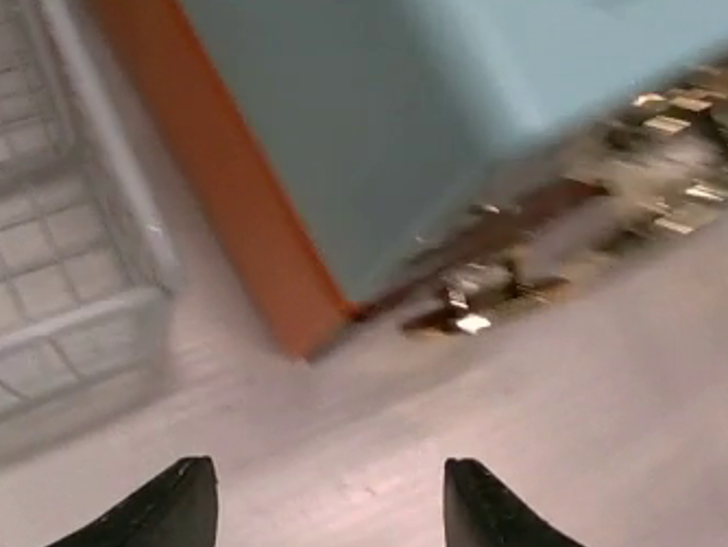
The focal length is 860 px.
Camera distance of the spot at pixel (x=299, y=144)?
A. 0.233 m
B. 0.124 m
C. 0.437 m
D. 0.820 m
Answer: B.
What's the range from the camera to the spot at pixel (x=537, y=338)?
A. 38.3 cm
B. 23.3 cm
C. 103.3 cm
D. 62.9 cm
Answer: B.
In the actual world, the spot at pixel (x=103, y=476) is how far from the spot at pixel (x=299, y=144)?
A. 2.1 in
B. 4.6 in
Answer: B.
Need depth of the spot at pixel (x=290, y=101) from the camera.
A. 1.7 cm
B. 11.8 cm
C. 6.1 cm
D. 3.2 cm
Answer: B.
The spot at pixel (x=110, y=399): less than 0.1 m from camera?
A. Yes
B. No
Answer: B.
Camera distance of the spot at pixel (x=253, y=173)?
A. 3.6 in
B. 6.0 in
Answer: B.
